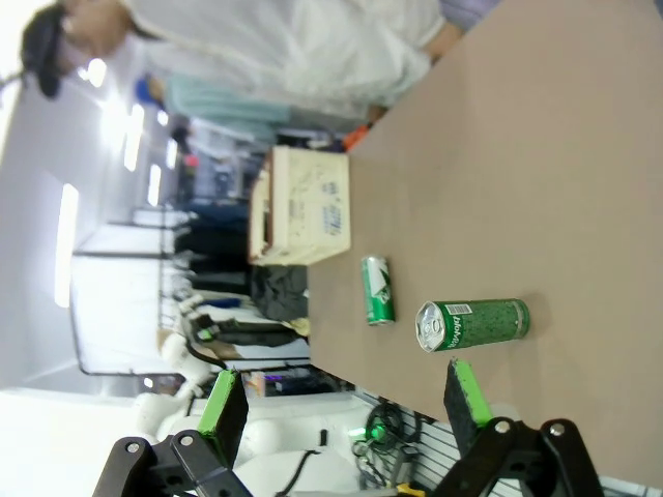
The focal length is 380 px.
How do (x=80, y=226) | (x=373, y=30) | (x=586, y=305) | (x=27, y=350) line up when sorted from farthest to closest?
(x=80, y=226), (x=27, y=350), (x=373, y=30), (x=586, y=305)

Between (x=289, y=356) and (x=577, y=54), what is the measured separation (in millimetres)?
2039

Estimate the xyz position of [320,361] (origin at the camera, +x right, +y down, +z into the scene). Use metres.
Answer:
(-0.045, 0.318, 1.122)

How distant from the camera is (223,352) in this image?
185.4 cm

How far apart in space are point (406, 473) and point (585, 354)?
630 mm

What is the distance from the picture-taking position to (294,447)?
0.920 meters

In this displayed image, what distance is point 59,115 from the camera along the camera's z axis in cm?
231.5

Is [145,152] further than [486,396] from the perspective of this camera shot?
Yes

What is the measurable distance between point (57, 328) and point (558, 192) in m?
2.824

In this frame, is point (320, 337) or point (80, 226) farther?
point (80, 226)

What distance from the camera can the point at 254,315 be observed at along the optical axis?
195.7cm

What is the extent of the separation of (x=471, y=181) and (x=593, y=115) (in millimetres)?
212

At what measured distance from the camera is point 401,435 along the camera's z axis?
0.851 m

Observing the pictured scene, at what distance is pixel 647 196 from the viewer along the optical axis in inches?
9.90

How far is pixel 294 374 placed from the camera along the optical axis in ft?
9.158

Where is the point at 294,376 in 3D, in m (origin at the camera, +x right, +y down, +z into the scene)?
(-0.312, 0.911, 2.792)

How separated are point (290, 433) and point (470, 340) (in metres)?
0.725

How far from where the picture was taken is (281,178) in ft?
2.818

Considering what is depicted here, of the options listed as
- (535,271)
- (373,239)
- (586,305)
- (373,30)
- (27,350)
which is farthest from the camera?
(27,350)

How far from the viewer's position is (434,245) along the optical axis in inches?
23.02

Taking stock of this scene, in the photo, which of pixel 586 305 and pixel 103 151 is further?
pixel 103 151

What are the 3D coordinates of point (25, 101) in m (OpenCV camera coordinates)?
(-2.200, -1.106, 1.865)

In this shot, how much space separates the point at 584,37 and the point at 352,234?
0.684m
